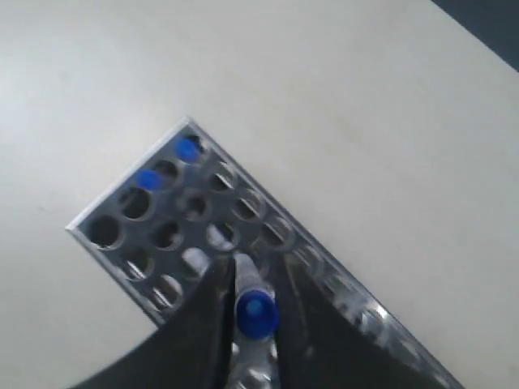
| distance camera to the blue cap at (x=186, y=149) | 26.7 cm |
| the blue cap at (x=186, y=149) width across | 1.8 cm |
